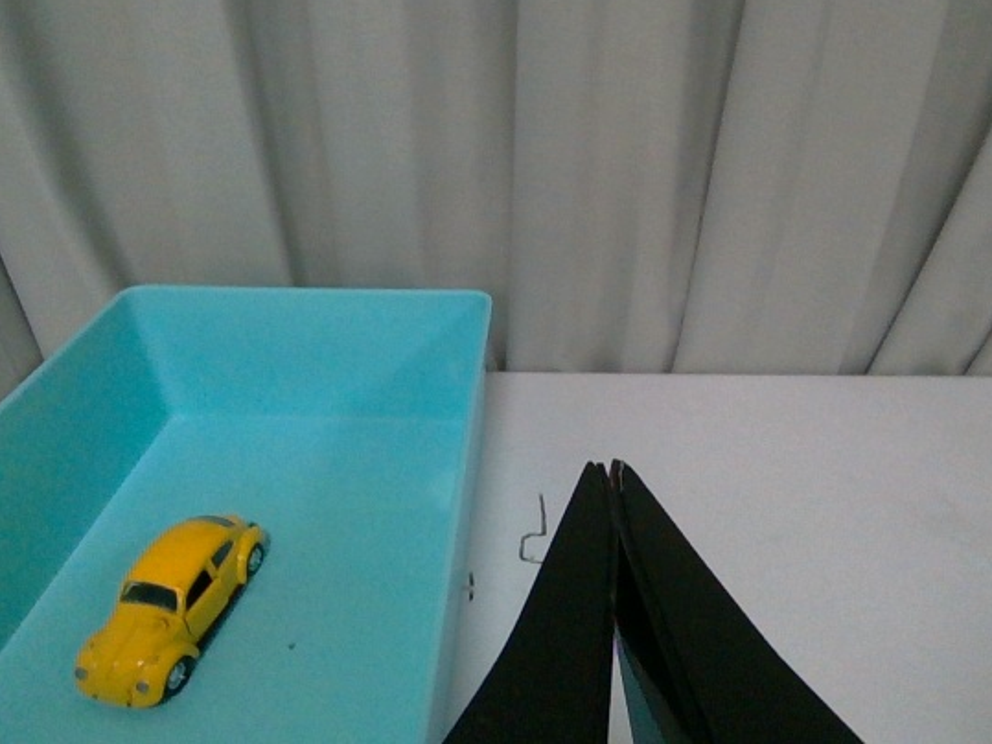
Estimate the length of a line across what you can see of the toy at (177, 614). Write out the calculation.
Actual span ≈ 4.7 cm
Edge pixels: (125, 580), (207, 633)
Span in the image = sqrt((207 - 125)^2 + (633 - 580)^2) = 98 px
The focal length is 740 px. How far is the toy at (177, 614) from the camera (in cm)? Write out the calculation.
Depth = focal length * actual span / span in the image = 740 * 4.7 / 98 = 35.5 cm
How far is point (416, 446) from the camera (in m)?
0.50
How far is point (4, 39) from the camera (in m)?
0.42
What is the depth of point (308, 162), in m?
0.49
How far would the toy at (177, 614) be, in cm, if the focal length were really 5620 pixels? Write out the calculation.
Depth = focal length * actual span / span in the image = 5620 * 4.7 / 98 = 269.5 cm
